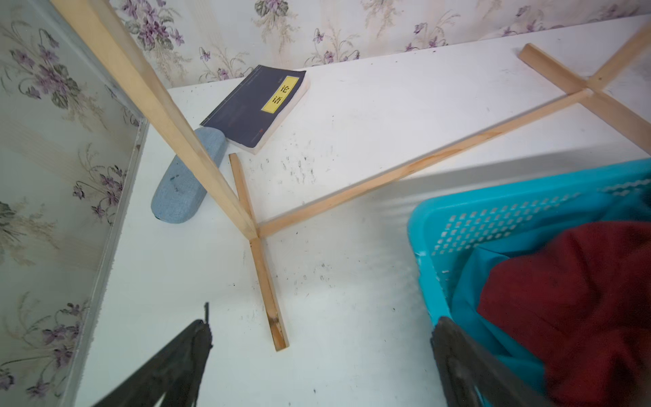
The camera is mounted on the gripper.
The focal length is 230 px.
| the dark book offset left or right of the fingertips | 0.12 m to the left |
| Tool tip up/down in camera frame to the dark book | up |
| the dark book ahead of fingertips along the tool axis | 0.39 m |
